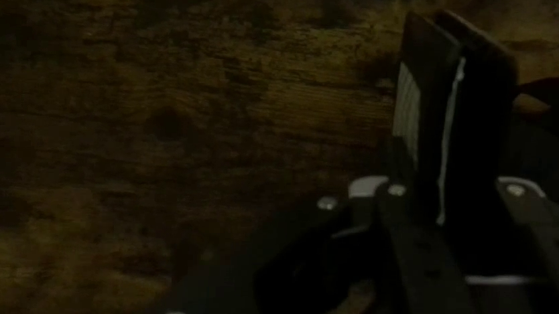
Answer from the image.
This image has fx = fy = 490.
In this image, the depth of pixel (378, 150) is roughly 35.4 centimetres.
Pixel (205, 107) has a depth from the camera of 37.0 centimetres.
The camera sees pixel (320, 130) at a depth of 35.9 centimetres.
